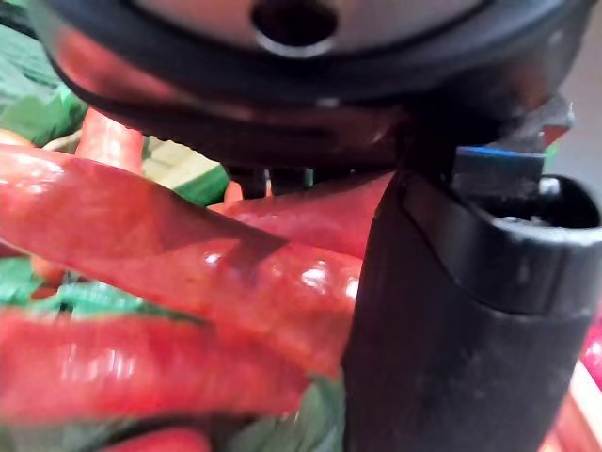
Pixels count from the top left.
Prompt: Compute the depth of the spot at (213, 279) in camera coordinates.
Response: About 85 mm.

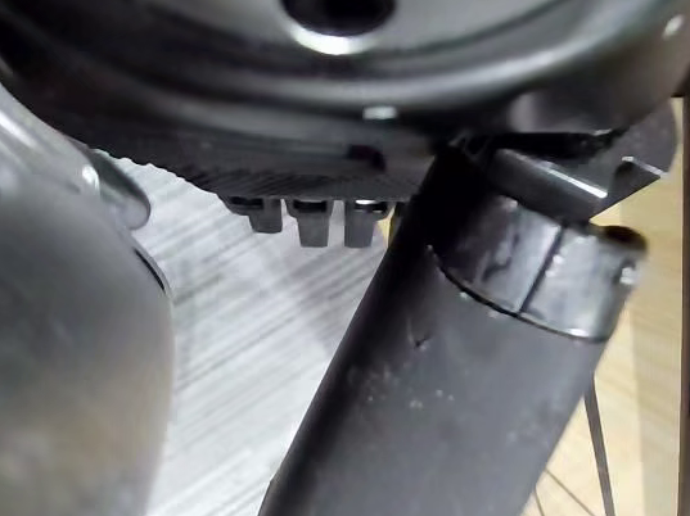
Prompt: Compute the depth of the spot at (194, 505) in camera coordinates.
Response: About 783 mm.

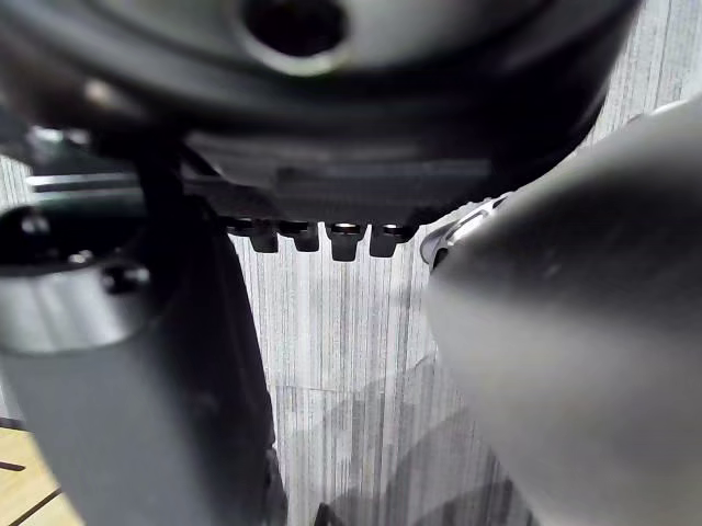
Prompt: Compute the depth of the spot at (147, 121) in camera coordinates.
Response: About 46 mm.

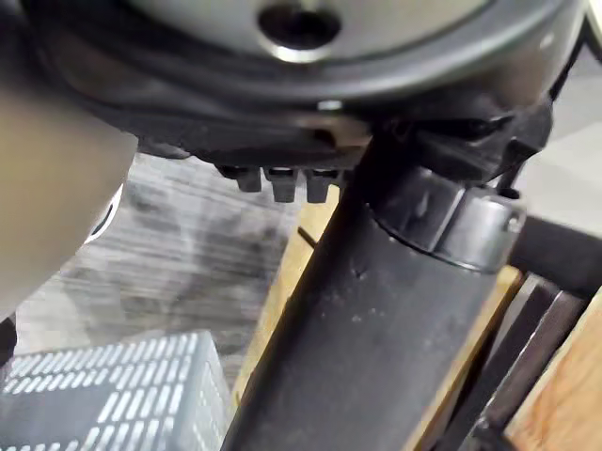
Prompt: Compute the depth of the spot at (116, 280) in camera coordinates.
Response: About 691 mm.

